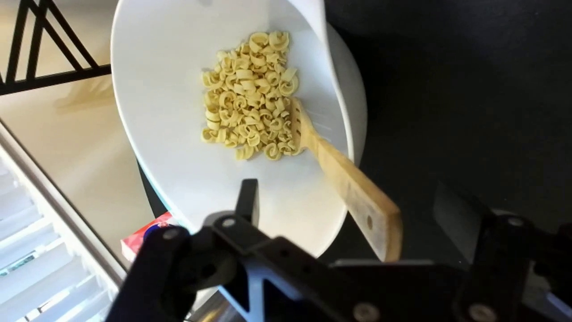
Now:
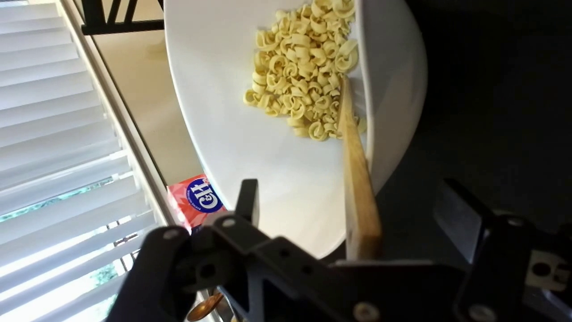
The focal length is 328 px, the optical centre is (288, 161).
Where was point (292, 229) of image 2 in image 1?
hidden
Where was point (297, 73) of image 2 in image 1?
[247, 104]
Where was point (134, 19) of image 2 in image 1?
[37, 74]
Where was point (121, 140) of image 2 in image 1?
[42, 207]
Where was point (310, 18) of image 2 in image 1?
[249, 54]
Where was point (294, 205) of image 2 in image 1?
[269, 223]
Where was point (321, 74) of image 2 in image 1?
[268, 100]
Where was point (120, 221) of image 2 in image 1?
[54, 300]
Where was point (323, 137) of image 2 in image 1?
[278, 156]
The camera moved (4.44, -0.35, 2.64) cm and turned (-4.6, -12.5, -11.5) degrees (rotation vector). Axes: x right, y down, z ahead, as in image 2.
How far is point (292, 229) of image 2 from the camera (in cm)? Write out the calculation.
In image 1: hidden, so can't triangulate
Estimated depth ≈ 34.0 cm
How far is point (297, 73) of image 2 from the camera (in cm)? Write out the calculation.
In image 1: (247, 104)
Lens distortion: small
Without the rotation = (247, 104) rotated by (4.6, 12.5, 11.5) degrees = (333, 77)
Shift in x = 333 − 297 = 36 px
Pixels from centre = 333 − 288 = 45 px
Depth = (focal length × move right − pixels from centre × move ahead) ÷ shift = (328 × 4.44 − 45 × 2.64) ÷ 36 = (1456.32 − 118.8) ÷ 36 = 1337.52 ÷ 36 = 37.2 cm
